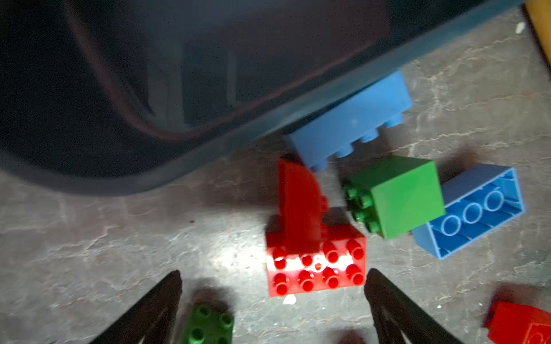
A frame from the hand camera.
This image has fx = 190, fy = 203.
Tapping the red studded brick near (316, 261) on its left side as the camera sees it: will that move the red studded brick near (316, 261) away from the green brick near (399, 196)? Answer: no
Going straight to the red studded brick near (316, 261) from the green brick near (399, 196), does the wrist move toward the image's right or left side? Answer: left
